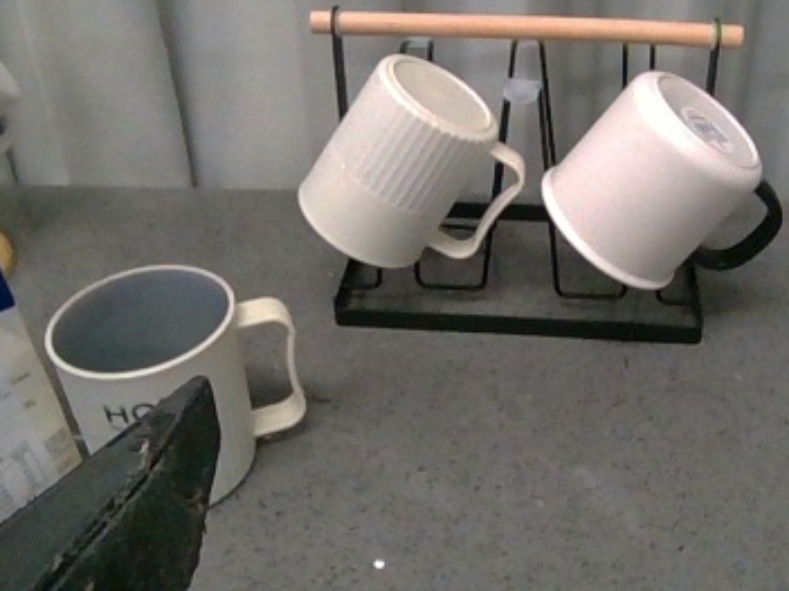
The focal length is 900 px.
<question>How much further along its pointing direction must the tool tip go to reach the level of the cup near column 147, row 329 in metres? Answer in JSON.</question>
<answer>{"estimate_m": 0.277}</answer>
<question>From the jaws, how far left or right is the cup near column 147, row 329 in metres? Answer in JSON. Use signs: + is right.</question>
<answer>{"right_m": -0.183}</answer>
